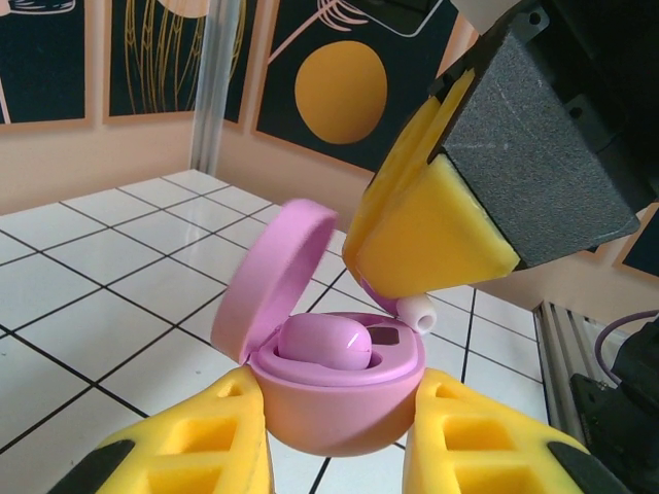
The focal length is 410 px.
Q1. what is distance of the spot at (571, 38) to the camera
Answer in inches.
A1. 4 inches from the camera.

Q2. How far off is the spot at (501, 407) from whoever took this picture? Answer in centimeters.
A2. It's roughly 7 centimeters from the lens.

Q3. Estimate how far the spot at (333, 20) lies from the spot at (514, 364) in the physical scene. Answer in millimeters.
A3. Best guess: 618 millimeters.

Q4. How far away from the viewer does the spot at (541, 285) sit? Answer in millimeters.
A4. About 720 millimeters from the camera.

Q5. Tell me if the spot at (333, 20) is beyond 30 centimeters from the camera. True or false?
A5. true

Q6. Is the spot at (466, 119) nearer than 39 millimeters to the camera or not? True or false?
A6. false

